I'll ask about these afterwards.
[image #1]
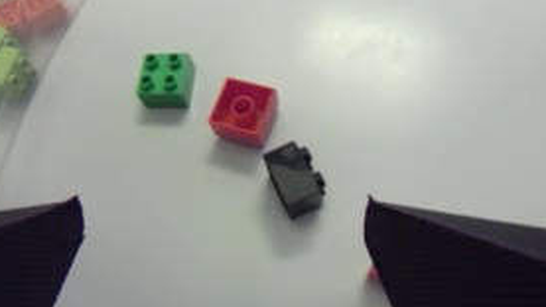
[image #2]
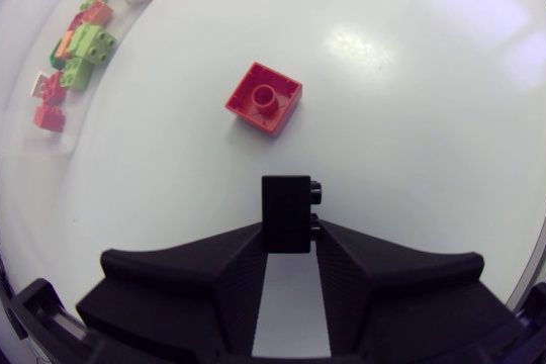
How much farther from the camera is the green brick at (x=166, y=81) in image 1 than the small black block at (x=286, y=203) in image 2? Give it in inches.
7.4in

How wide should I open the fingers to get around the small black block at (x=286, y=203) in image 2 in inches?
~0.8in

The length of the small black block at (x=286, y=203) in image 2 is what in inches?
~1.3in

